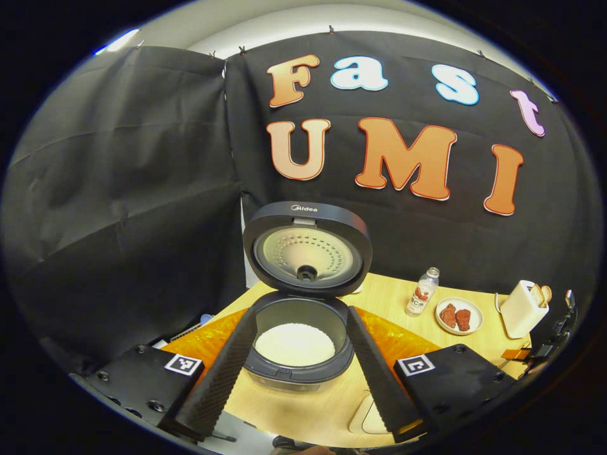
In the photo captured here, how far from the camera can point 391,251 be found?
2.532 ft

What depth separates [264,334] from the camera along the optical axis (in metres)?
0.42

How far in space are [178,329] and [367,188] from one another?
48.53 inches

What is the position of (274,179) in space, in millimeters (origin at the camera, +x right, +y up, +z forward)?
(-147, 283, 1006)

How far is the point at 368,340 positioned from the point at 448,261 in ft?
2.51

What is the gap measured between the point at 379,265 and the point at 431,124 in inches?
26.64

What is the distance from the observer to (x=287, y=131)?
845 mm

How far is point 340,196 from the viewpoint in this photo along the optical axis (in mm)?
824

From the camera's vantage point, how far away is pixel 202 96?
2.421ft

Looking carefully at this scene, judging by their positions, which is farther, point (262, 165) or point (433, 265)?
point (262, 165)

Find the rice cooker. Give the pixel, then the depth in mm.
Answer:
[299, 354], 371 mm

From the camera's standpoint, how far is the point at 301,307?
44.2 cm

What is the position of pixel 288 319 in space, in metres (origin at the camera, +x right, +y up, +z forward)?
(-0.036, -0.259, 0.453)

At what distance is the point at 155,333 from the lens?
2.203 feet

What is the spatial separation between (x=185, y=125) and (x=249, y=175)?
1.611 ft

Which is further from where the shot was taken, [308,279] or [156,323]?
[156,323]

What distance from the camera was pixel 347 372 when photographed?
1.165 ft

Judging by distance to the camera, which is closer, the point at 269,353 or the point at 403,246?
the point at 269,353
